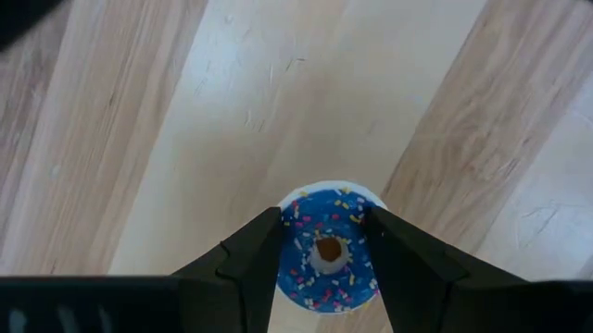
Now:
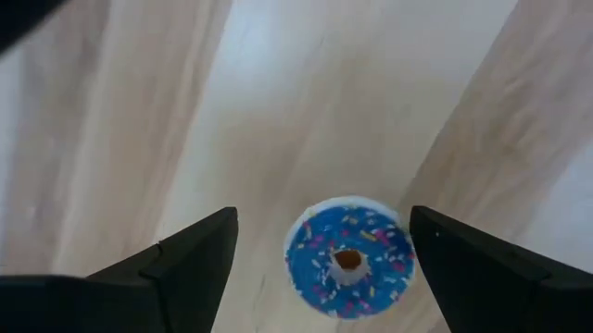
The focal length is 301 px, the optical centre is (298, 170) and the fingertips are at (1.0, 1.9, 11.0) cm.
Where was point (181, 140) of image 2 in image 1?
[144, 157]
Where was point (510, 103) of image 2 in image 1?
[466, 124]
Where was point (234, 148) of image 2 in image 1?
[203, 164]
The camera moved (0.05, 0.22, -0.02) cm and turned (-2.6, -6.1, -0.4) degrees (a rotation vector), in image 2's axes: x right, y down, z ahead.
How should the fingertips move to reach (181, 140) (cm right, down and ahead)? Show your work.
Match in image 1: (144, 157)
Lens distortion: small
Corrected for the turn = (144, 157) rotated by (2.6, 6.1, 0.4) degrees = (182, 143)
Parallax in y = 143 − 140 = 3 px, too small to triangulate
Depth by eye ≈ 12.0 cm
Right of the camera = (x − centre x) × depth ÷ focal length = (181 − 298) × 12.0 ÷ 301 = -4.7 cm
Down from the camera = (y − centre y) × depth ÷ focal length = (140 − 170) × 12.0 ÷ 301 = -1.2 cm
From the fingertips = (right, down, depth) − fingertips = (-4.7, -1.2, 12.0) − (1.0, 1.9, 11.0) = (-5.7, -3.1, 1.0) cm
Between the fingers? no
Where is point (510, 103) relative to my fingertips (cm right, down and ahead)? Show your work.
Match in image 1: (466, 124)
Lens distortion: small
Corrected for the turn = (466, 124) rotated by (2.6, 6.1, 0.4) degrees = (513, 108)
Parallax in y = 108 − 103 = 5 px, too small to triangulate
Depth by eye ≈ 10.1 cm
Right of the camera = (x − centre x) × depth ÷ focal length = (510 − 298) × 10.1 ÷ 301 = 7.1 cm
Down from the camera = (y − centre y) × depth ÷ focal length = (103 − 170) × 10.1 ÷ 301 = -2.2 cm
From the fingertips = (right, down, depth) − fingertips = (7.1, -2.2, 10.1) − (1.0, 1.9, 11.0) = (6.1, -4.1, -0.9) cm
Between the fingers? no
